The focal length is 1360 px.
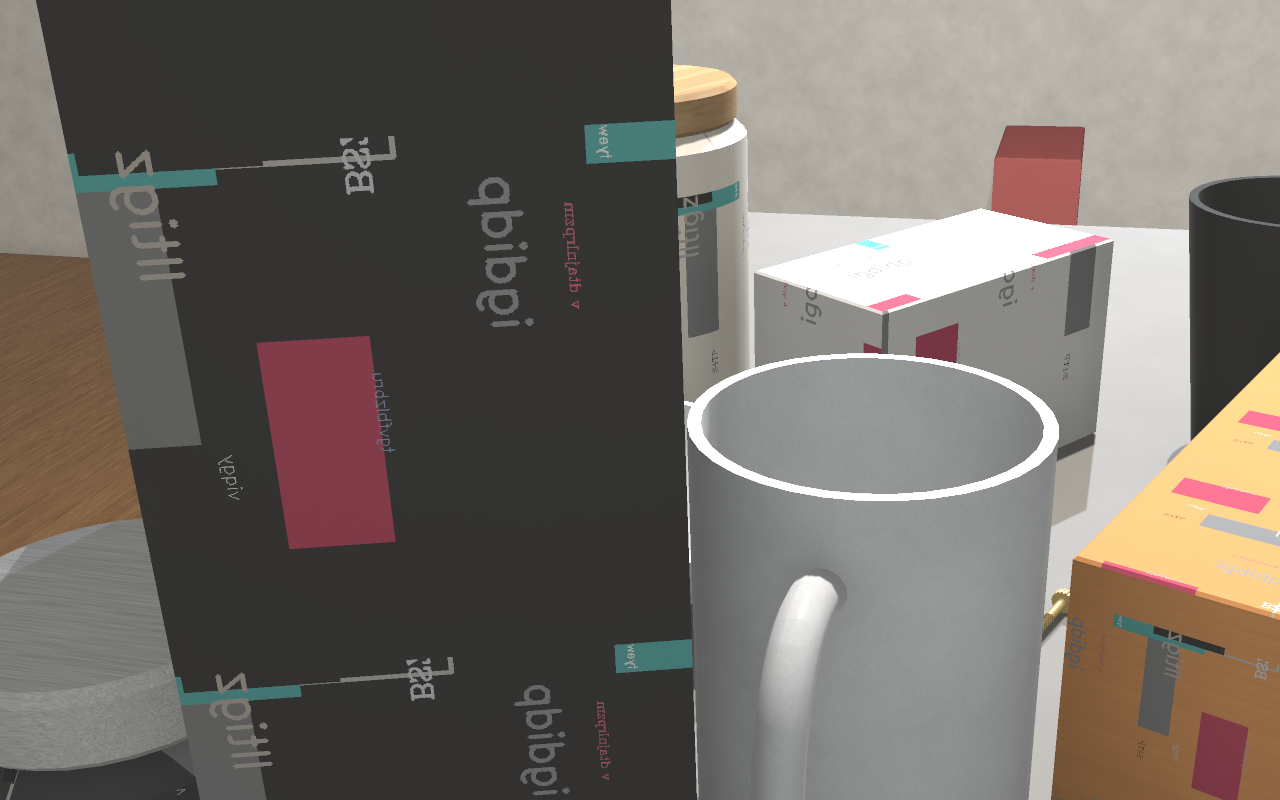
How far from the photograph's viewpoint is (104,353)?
304.2 cm

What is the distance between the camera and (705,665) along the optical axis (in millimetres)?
303

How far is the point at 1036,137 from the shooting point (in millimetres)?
2697

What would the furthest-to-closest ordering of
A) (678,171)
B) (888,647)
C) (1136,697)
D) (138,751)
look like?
(678,171)
(1136,697)
(888,647)
(138,751)

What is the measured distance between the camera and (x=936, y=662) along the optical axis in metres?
0.27

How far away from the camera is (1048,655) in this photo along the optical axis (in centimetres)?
39.7

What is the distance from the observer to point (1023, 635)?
0.28 m

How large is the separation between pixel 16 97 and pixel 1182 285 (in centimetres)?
360.4

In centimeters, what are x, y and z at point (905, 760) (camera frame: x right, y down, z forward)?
(5.5, 7.4, 28.1)

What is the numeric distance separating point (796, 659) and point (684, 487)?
113 millimetres

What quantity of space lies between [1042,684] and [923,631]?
0.13 metres

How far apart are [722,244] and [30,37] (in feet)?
11.72

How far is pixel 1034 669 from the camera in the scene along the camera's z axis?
295 millimetres

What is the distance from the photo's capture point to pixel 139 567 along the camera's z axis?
24.9 centimetres

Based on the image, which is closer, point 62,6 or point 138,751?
point 62,6

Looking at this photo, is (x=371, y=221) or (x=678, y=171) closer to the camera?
(x=371, y=221)

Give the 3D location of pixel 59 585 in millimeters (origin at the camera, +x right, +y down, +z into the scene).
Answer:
(-104, 33, 244)

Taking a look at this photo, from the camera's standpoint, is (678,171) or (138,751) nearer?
(138,751)

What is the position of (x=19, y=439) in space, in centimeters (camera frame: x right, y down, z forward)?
(-118.8, 7.6, 261.1)

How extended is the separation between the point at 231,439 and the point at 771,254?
2.165ft

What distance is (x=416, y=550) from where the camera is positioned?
0.466 feet

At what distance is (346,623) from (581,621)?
2.5cm

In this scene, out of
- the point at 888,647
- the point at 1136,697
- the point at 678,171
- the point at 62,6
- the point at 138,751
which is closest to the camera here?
the point at 62,6
